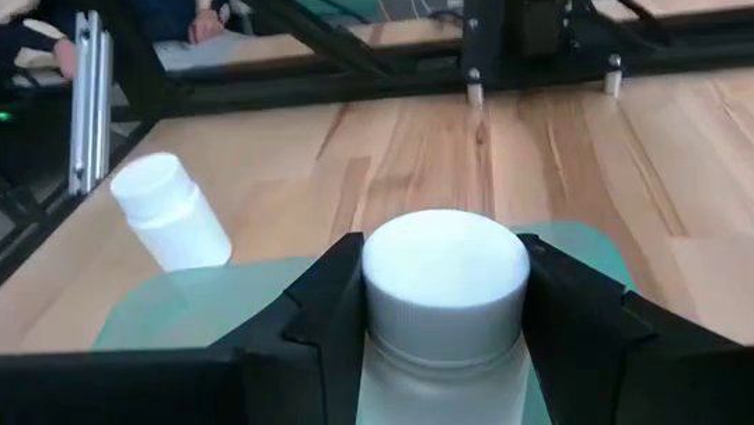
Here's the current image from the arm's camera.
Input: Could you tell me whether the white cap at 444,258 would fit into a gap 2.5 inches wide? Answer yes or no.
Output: yes
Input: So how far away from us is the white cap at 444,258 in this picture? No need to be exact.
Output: 4 inches
